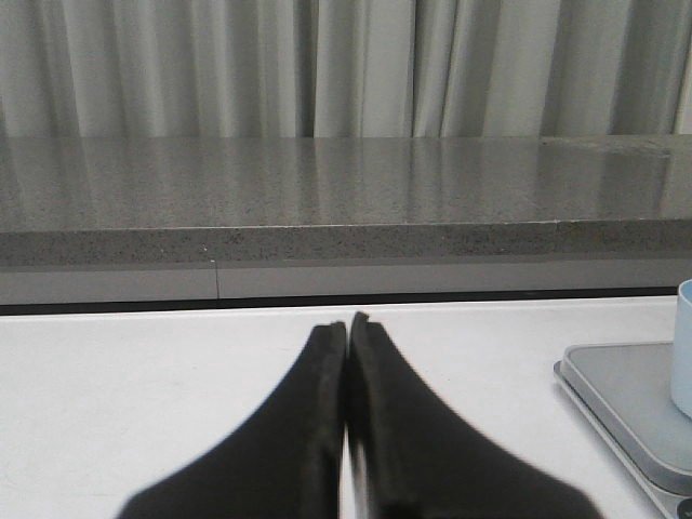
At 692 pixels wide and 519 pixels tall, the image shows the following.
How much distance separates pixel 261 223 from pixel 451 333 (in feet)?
0.749

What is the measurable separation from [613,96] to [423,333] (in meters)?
0.917

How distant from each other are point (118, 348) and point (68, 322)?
84 millimetres

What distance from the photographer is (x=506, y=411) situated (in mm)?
422

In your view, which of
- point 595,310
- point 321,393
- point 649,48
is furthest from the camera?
point 649,48

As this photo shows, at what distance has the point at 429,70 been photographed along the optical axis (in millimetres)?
1132

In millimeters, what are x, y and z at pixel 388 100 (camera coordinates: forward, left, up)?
(1147, -90, 293)

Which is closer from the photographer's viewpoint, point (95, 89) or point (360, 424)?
point (360, 424)

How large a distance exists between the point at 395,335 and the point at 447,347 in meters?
0.053

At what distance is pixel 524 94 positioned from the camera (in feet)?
3.891

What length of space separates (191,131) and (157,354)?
29.60 inches

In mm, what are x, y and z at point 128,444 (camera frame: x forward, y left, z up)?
(383, 157, -150)

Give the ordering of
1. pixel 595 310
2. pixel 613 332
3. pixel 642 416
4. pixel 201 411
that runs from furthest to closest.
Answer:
pixel 595 310 → pixel 613 332 → pixel 201 411 → pixel 642 416

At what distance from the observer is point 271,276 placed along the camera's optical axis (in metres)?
0.579

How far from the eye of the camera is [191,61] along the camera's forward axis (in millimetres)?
1111

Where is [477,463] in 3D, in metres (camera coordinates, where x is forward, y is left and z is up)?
(0.065, -0.016, -0.028)

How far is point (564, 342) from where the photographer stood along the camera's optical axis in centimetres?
52.3

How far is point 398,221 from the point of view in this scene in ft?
1.885

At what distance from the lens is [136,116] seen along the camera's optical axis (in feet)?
3.675

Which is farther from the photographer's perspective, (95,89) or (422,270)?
(95,89)

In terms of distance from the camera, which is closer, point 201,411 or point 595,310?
point 201,411

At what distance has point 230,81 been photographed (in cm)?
109.5

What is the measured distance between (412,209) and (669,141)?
2.619ft
